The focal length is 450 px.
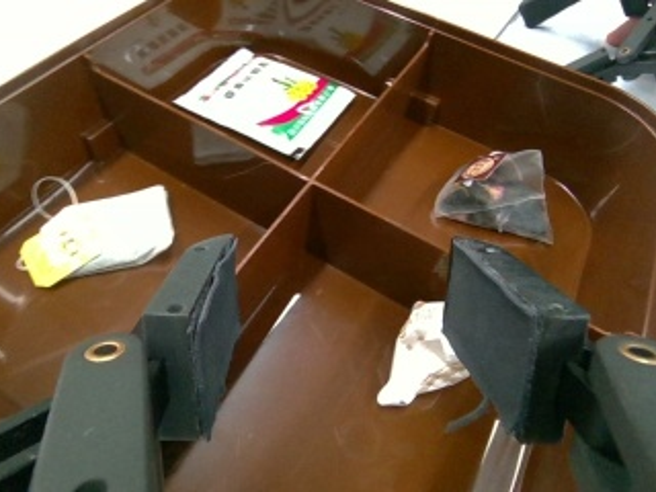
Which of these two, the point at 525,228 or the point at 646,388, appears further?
the point at 525,228

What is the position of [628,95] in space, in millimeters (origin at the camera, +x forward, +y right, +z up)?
(211, 137, 69)

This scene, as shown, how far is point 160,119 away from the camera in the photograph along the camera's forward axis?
19.8 centimetres

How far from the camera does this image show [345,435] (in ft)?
0.560

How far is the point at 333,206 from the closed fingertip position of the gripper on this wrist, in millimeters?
69

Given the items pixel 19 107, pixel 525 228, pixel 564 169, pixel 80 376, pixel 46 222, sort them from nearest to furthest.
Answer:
pixel 80 376 < pixel 19 107 < pixel 46 222 < pixel 525 228 < pixel 564 169

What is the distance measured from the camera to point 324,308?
198mm

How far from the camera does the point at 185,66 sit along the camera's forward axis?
0.257 meters

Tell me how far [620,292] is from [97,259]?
8.45 inches

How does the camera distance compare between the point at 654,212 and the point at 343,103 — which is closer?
the point at 654,212

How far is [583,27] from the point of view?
0.356m

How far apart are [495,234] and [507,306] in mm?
164

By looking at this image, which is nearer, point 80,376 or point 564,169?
point 80,376

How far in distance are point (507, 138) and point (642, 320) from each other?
0.445 feet

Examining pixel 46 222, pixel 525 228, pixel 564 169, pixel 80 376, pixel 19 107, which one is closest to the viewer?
pixel 80 376

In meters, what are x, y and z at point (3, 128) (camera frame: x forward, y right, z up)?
(0.178, -0.137, 0.050)

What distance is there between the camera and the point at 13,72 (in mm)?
261

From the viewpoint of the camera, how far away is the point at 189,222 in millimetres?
215

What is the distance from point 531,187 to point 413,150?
0.229ft

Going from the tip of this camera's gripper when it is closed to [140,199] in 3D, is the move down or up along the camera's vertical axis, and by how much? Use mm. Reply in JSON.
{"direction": "up", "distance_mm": 30}

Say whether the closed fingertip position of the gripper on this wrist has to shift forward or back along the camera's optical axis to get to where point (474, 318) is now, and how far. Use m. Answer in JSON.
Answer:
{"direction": "back", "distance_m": 0.023}

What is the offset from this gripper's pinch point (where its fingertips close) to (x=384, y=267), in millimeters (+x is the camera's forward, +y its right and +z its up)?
(76, 20, -2)

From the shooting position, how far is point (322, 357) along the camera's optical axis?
18.6 cm

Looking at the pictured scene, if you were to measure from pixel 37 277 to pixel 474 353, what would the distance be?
18.2 cm

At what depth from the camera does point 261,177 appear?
7.46 inches

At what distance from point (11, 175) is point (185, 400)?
0.178 meters

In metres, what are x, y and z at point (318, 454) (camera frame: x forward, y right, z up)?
(0.166, -0.004, -0.078)
